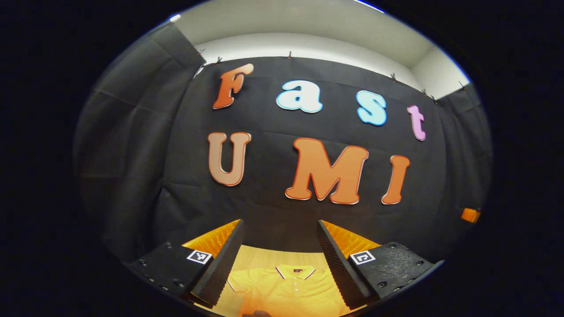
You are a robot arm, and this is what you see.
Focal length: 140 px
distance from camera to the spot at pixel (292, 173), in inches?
Approx. 26.3 inches
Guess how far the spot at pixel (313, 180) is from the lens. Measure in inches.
Approx. 25.6 inches
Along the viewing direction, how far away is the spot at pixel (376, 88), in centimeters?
Approx. 69.0 centimeters
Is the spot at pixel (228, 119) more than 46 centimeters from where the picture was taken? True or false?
True
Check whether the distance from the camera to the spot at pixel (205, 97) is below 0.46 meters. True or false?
False
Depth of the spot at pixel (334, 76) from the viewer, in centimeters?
Approx. 72.1 centimeters
